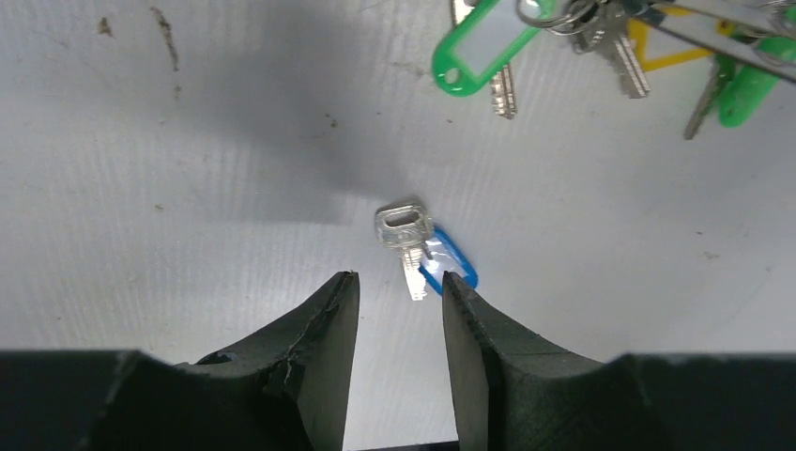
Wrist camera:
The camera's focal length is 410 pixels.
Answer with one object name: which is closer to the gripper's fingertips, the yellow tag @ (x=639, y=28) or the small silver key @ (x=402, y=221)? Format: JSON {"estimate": "small silver key"}
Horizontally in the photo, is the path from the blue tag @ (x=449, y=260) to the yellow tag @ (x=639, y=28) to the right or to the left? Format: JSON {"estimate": "right"}
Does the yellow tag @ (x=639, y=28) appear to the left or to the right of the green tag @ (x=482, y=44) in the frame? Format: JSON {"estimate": "right"}
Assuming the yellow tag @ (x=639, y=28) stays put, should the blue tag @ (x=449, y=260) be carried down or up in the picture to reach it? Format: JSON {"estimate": "up"}
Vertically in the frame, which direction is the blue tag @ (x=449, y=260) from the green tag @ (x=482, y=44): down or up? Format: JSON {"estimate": "down"}
